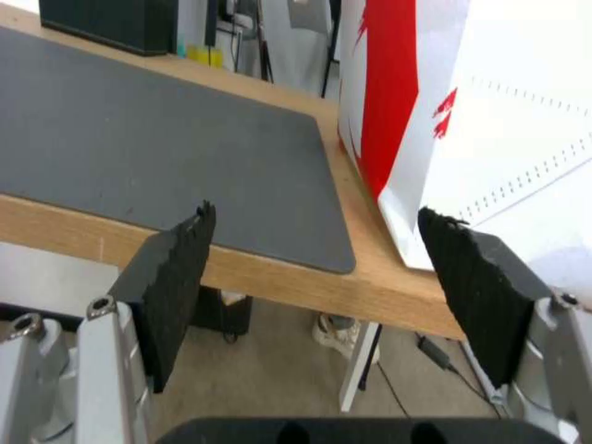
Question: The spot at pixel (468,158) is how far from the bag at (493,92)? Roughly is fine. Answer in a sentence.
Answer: Between the bag at (493,92) and the spot at pixel (468,158), the distance is 30 mm.

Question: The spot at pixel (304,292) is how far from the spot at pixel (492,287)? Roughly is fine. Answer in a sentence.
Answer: Between the spot at pixel (492,287) and the spot at pixel (304,292), the distance is 104 mm.

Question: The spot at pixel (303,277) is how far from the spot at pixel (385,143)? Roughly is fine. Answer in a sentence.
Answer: Between the spot at pixel (385,143) and the spot at pixel (303,277), the distance is 98 mm.

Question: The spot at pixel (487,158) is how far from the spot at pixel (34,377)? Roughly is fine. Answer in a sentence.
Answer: Between the spot at pixel (34,377) and the spot at pixel (487,158), the distance is 214 mm.

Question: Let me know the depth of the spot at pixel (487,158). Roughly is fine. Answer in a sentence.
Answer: The z-distance from the camera to the spot at pixel (487,158) is 179 mm.

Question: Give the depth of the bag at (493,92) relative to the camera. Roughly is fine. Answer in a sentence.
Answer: The bag at (493,92) lies at roughly 172 mm from the camera.

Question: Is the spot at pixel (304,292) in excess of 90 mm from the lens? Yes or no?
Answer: Yes.

